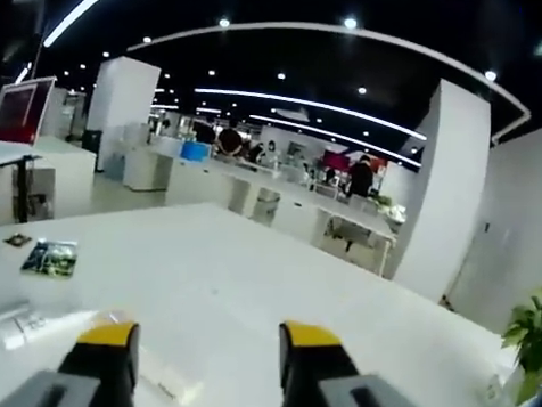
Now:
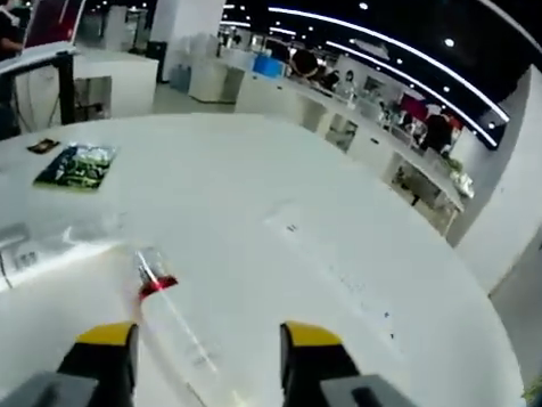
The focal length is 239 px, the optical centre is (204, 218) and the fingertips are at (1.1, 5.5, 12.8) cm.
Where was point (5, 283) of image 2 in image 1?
[23, 339]
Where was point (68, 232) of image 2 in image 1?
[60, 306]
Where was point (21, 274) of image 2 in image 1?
[35, 333]
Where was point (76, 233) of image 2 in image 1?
[66, 307]
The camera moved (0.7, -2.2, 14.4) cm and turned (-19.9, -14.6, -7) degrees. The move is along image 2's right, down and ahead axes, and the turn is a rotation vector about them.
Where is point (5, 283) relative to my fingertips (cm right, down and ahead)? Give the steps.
In image 1: (23, 339)
Lens distortion: too large to triangulate
Depth by eye ≈ 16.3 cm
Right of the camera ≈ -19.1 cm
Down from the camera ≈ 6.2 cm
From the fingertips = (right, down, depth) - fingertips = (-19.1, 6.2, 16.3) - (1.1, 5.5, 12.8) = (-20.2, 0.7, 3.5) cm
Between the fingers? no
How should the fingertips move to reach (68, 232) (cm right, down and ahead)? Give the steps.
In image 1: (60, 306)
Lens distortion: too large to triangulate
Depth by eye ≈ 23.4 cm
Right of the camera ≈ -15.0 cm
Down from the camera ≈ 1.4 cm
From the fingertips = (right, down, depth) - fingertips = (-15.0, 1.4, 23.4) - (1.1, 5.5, 12.8) = (-16.1, -4.1, 10.6) cm
Between the fingers? no
